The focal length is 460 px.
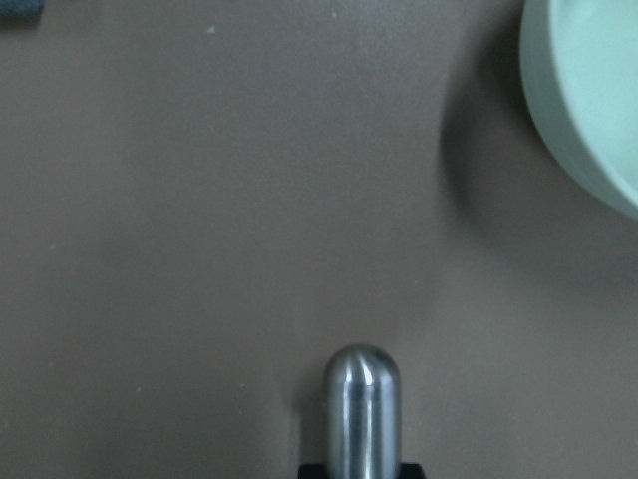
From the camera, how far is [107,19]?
6.69 inches

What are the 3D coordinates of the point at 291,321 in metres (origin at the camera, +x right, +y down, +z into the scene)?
(-0.011, 0.033, 0.182)

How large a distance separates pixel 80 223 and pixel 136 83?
56 millimetres

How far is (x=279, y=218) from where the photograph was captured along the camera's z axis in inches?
7.06

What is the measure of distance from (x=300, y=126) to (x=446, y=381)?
118 mm

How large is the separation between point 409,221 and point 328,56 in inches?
2.79

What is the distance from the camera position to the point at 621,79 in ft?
0.598

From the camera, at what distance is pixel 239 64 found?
17.4 cm

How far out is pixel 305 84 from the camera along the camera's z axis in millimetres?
177

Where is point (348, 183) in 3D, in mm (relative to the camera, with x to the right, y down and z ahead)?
(11, -22, 180)

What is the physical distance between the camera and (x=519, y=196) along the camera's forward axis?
186 mm

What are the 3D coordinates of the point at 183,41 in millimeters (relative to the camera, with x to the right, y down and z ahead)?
(-51, -74, 172)

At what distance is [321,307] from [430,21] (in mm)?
119

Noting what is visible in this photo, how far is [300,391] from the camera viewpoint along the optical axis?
7.25 inches

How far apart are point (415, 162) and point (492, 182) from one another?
33 millimetres

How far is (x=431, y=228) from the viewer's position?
18.4 cm

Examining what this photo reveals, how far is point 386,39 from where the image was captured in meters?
0.178

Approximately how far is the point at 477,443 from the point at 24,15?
0.242m
